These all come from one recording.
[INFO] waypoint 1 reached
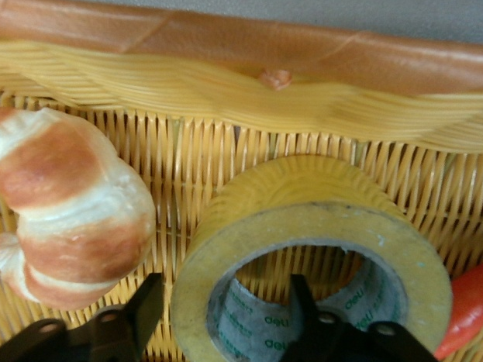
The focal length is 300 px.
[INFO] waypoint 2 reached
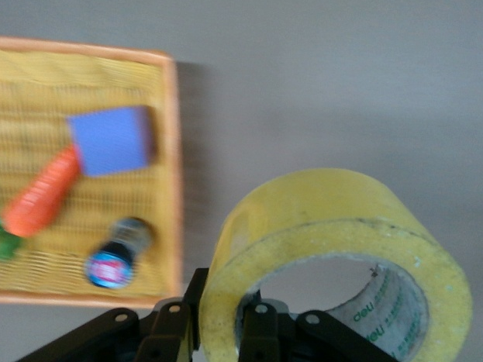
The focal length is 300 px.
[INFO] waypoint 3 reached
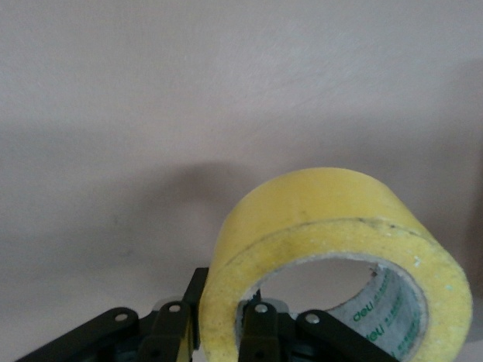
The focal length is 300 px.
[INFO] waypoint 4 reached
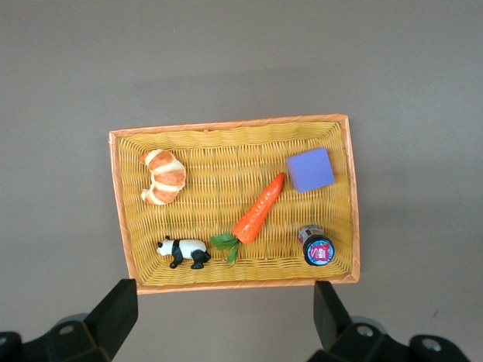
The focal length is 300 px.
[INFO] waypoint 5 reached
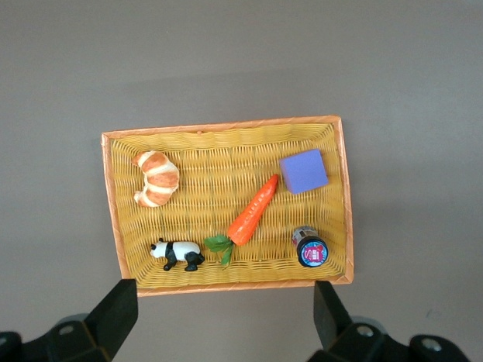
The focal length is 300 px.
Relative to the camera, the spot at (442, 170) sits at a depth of 0.550 m.
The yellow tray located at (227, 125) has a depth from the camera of 0.487 m.
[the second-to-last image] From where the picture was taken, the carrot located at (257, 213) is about 0.525 m away.
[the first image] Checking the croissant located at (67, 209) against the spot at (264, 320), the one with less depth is the croissant located at (67, 209).
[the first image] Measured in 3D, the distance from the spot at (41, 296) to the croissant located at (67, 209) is 0.054 m.
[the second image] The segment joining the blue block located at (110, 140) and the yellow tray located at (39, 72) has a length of 0.112 m.
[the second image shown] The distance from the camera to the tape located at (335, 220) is 0.102 m.
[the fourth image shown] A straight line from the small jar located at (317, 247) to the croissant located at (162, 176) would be 0.279 m long.
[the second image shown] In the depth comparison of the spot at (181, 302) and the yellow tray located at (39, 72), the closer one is the spot at (181, 302).
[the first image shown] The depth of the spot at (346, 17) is 0.124 m.
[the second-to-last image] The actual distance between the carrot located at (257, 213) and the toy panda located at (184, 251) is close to 0.149 m.
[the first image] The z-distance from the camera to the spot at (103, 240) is 0.116 m.
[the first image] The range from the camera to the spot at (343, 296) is 0.167 m.
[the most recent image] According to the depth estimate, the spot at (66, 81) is 0.547 m from the camera.
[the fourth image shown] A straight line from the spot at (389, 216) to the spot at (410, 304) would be 0.181 m long.
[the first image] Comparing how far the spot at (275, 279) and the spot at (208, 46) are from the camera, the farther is the spot at (275, 279).
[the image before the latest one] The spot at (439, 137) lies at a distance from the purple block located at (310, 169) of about 0.263 m.
